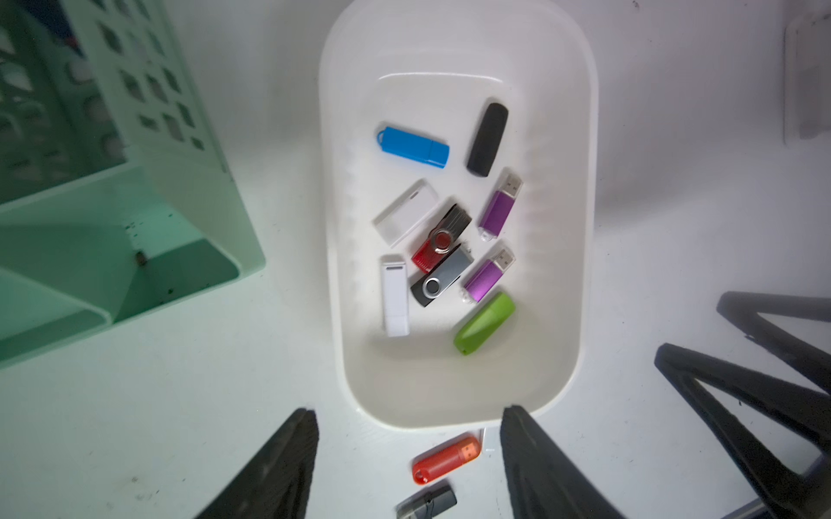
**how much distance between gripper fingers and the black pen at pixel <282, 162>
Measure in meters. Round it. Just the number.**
No black pen in view.

**Tool tip moves 0.3 m along its heading. Still short of the blue flash drive at pixel <413, 146> afterwards?**
Nope.

**So is the storage box at pixel <589, 180> left of the fingers, or right of them?**
right

**Determine the left-right offset of the orange flash drive at pixel <445, 459> from the fingertips. Measure in meters. Round it.**
0.03 to the right

**Gripper needs to go left or right to reach the dark flash drive at pixel <427, 501>?**
right

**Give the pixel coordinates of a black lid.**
No black lid in view.

